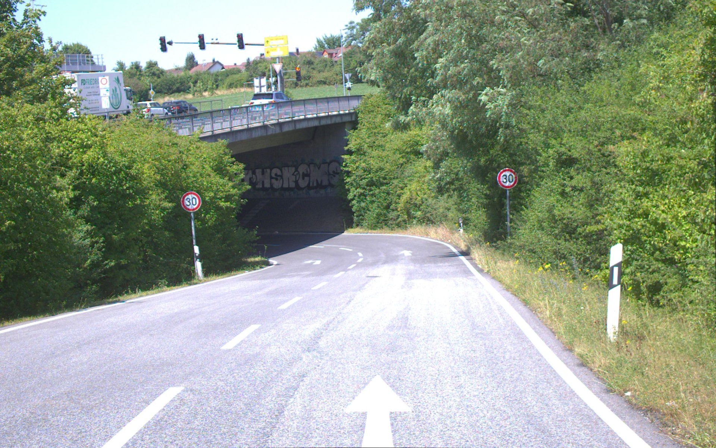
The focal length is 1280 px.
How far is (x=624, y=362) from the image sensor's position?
1114 cm

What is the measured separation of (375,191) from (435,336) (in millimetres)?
55671

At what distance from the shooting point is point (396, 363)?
12481mm

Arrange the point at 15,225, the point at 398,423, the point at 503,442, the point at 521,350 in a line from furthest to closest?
1. the point at 15,225
2. the point at 521,350
3. the point at 398,423
4. the point at 503,442

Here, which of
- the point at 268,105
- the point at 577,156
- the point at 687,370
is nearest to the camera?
the point at 687,370

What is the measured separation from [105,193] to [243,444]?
892 inches

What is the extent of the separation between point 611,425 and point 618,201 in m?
10.7

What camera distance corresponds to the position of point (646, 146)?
20594 millimetres

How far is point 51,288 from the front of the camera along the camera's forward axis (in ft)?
75.2

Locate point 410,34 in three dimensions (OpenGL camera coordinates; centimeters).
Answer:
(160, 540, -3749)

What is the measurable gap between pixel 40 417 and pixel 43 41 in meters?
23.3

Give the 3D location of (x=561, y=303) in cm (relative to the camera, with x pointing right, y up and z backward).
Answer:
(268, -109, -1664)

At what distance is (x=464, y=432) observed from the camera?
8685 mm

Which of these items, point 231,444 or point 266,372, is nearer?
point 231,444

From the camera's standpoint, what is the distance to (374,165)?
71.0 m

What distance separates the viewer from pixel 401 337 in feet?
48.6

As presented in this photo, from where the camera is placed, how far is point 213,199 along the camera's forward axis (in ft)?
124

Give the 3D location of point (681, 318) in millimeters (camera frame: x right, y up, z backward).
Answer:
(3799, -1143, -14909)

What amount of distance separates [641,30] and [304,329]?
13862mm

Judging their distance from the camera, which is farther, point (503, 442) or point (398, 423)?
point (398, 423)

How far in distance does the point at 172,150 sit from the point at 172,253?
3013mm

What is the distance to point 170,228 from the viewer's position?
119 ft

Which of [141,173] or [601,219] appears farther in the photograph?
[141,173]
